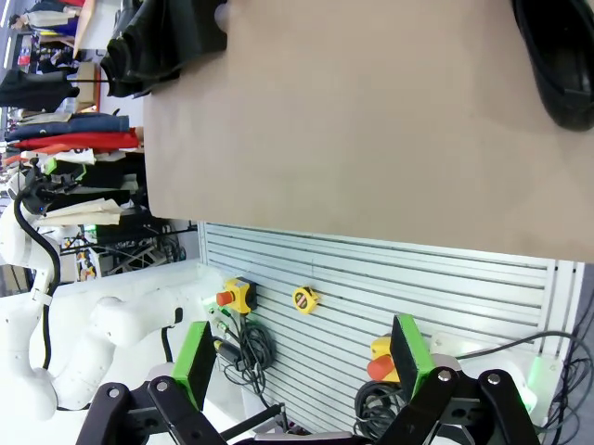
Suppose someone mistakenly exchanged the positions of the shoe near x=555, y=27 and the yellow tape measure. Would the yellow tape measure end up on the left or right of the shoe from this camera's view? right
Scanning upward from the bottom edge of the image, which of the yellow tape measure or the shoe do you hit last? the shoe
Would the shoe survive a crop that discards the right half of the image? no
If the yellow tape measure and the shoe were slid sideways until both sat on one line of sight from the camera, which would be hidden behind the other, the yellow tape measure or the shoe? the yellow tape measure
